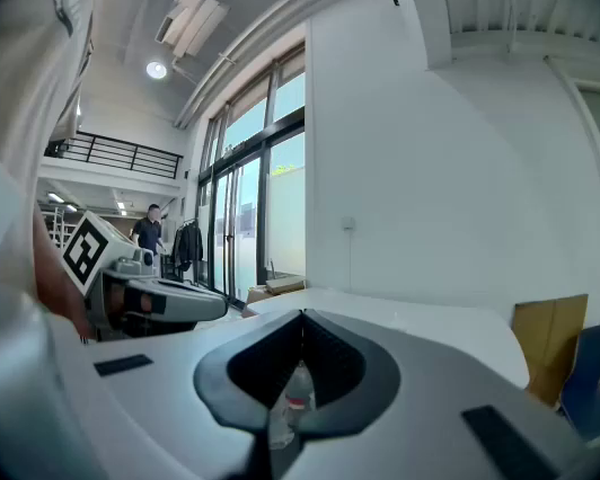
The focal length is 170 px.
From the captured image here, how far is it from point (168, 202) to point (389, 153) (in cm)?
527.8

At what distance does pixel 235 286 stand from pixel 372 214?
91.71 inches

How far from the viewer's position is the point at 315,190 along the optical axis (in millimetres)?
1317

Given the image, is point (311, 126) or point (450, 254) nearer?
point (450, 254)

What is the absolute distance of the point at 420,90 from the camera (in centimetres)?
76.1

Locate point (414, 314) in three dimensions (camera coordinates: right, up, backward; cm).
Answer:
(52.7, -35.8, -66.7)

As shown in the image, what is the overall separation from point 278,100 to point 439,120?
229.6 centimetres

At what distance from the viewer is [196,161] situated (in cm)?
346.5

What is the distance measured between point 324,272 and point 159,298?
119.8 cm

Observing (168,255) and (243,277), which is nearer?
(243,277)

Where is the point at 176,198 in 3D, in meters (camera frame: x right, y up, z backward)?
(-3.259, 1.036, -3.862)

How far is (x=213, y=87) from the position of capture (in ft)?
9.024

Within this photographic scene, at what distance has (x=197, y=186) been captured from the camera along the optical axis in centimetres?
356.2

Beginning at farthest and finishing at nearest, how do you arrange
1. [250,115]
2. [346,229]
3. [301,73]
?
1. [250,115]
2. [301,73]
3. [346,229]

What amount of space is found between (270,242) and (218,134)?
2991mm

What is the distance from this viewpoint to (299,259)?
5.927 ft

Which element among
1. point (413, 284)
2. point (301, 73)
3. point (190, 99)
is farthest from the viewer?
point (190, 99)

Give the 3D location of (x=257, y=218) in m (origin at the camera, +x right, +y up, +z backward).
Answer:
(-0.547, 0.280, -2.146)

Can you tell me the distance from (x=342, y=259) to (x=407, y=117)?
3.581ft

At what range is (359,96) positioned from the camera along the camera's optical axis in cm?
104.1

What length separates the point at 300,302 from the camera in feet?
3.130

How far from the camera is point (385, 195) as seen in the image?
0.981 metres
